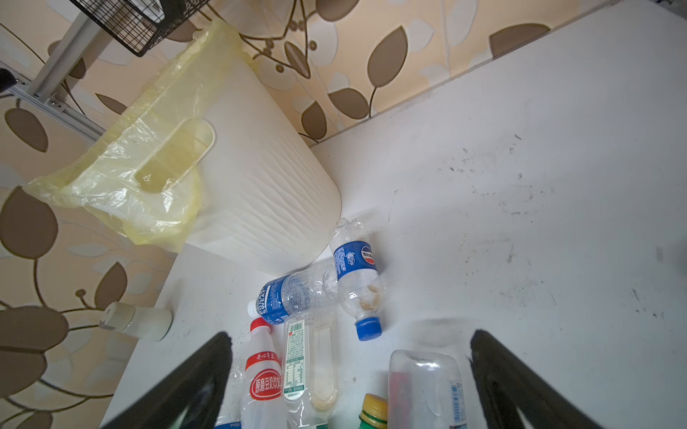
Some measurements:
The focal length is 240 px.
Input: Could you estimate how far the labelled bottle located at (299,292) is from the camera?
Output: ~0.335 m
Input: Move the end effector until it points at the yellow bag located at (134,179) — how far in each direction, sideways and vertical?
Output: Left by 0.204 m, up by 0.011 m
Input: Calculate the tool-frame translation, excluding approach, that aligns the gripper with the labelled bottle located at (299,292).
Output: Left by 0.071 m, down by 0.157 m
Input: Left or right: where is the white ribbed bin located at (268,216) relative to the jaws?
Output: Left
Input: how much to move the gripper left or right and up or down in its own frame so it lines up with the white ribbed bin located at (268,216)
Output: Left by 0.114 m, down by 0.067 m
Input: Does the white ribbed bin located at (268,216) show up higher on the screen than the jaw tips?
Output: Yes
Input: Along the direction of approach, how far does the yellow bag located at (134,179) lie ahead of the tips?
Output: ~0.150 m
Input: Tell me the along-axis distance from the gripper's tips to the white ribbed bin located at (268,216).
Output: ~0.229 m
